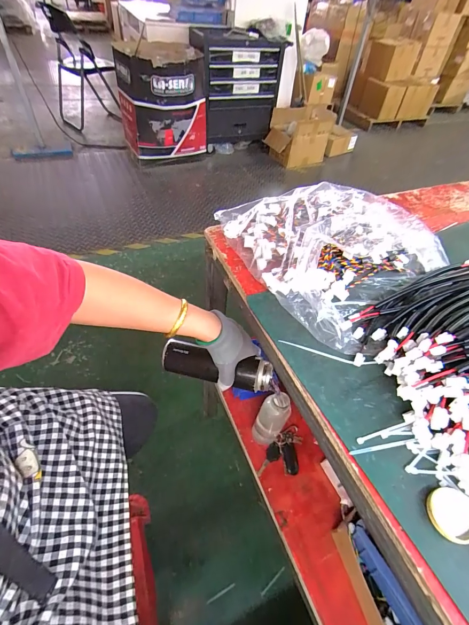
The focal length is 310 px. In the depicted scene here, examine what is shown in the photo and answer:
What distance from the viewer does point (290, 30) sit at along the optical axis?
216.1 cm

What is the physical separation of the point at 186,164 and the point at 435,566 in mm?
2574

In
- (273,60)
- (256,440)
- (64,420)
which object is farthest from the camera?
(273,60)

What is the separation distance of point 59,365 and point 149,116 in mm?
1696

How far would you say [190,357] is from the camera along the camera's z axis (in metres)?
0.563

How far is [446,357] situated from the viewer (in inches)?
13.12

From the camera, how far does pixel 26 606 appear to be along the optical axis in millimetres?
349

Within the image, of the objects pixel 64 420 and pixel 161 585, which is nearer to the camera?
pixel 64 420

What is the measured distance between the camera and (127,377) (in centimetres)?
118.6

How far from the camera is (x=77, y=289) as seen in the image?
13.97 inches

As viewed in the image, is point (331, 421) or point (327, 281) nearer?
point (331, 421)

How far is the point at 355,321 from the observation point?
0.414 metres

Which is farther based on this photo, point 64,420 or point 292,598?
point 292,598

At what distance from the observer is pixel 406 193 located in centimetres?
69.9

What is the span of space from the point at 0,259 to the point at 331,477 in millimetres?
698

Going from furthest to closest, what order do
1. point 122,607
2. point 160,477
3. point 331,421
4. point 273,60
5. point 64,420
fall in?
point 273,60 → point 160,477 → point 64,420 → point 122,607 → point 331,421

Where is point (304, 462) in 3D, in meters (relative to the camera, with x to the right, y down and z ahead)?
(0.156, 0.336, 0.685)

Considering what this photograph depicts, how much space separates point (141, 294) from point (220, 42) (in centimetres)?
232.6

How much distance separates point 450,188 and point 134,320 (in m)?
0.786

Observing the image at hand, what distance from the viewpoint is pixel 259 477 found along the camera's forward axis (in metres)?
0.659

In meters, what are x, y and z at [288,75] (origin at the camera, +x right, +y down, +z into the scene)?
(0.406, -1.774, 2.295)

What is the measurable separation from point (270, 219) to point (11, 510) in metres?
0.507

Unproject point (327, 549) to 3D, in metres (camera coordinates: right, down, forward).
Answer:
(0.178, 0.454, 0.587)
